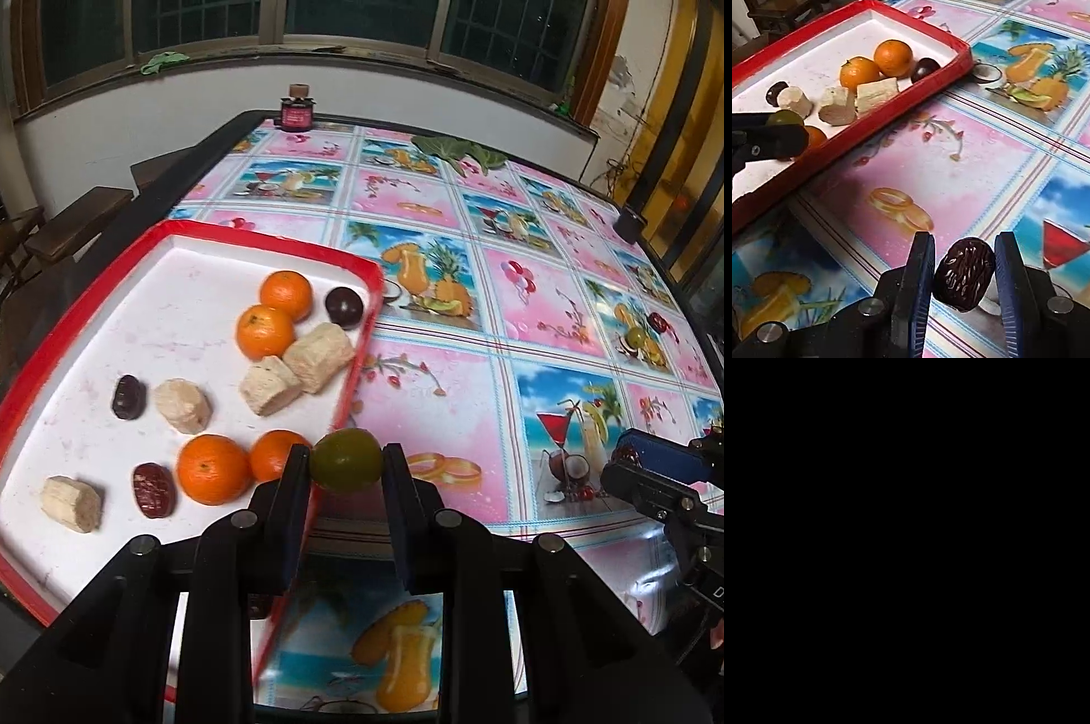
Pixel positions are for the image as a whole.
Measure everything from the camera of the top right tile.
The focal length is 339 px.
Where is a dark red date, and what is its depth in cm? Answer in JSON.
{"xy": [964, 274], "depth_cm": 11.1}
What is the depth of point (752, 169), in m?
0.253
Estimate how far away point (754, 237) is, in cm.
21.5
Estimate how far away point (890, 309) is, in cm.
7.7
